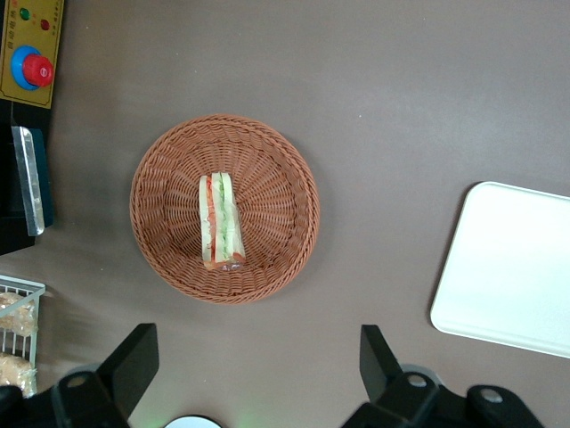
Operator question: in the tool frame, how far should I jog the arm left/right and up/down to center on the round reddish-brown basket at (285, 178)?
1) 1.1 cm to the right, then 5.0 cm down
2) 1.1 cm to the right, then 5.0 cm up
2)
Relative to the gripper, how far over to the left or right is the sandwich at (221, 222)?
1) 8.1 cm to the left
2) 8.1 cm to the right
1)
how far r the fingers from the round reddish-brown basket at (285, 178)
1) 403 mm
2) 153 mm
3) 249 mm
1)
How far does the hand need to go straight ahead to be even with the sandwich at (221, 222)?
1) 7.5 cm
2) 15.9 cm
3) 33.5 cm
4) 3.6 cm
3)
